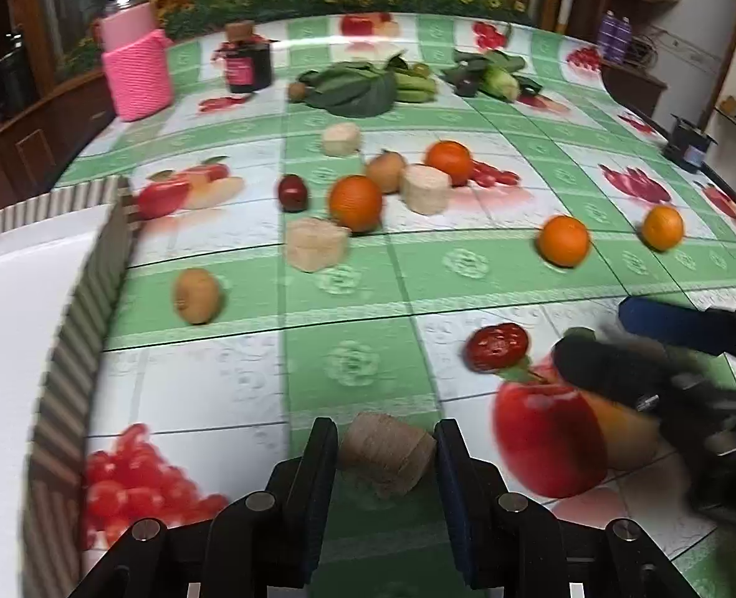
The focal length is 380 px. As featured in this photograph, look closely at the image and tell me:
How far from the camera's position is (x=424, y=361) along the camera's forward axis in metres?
0.158

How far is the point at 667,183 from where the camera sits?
1.033 feet

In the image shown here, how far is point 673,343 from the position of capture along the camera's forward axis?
5.11 inches

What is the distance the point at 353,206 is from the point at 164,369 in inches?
4.81

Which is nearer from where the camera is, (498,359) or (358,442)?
(358,442)

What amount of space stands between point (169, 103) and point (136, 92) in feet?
0.169

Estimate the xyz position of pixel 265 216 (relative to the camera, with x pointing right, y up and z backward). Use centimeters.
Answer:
(-6.3, 5.1, -22.6)

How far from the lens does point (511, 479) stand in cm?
12.4

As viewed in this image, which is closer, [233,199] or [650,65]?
[233,199]

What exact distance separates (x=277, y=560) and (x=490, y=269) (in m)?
0.175

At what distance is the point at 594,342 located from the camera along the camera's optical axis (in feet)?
0.347

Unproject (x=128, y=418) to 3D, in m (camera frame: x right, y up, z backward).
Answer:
(-0.103, -0.048, -0.136)

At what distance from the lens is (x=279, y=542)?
67 mm

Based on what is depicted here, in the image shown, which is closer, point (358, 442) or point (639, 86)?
point (358, 442)

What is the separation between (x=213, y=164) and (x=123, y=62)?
235mm

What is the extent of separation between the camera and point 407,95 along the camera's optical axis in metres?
0.358

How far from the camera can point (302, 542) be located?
67 millimetres

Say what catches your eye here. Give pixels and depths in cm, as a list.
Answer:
- dark jar (248,64): 37.5 cm
- pink-sleeved jar (136,67): 32.4 cm
